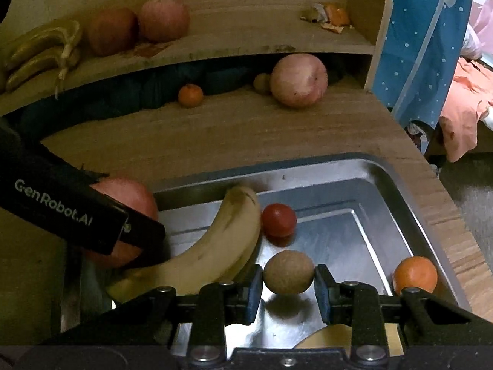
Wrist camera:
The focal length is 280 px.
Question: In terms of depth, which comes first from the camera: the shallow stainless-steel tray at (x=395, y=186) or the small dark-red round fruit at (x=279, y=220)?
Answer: the small dark-red round fruit

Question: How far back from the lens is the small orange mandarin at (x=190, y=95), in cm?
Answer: 29.3 centimetres

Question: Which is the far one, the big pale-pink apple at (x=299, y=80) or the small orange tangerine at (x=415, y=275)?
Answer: the big pale-pink apple

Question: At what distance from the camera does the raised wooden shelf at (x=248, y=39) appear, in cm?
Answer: 28.7 centimetres

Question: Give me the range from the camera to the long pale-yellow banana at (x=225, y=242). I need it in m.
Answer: 0.174 metres

